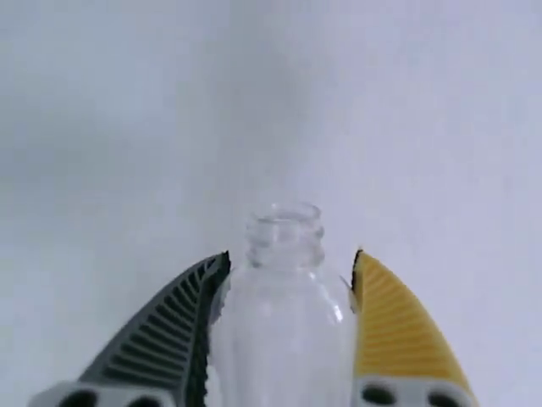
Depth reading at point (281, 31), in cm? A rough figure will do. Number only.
25
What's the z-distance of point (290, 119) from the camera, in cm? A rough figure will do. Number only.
24
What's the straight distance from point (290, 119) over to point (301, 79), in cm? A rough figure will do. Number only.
3
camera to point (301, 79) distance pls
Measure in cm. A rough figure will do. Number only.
24
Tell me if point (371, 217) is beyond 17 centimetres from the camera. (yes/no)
Yes
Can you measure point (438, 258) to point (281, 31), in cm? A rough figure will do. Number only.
17
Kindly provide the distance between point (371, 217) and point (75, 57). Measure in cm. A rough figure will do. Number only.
20
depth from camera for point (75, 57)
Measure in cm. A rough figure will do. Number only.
24
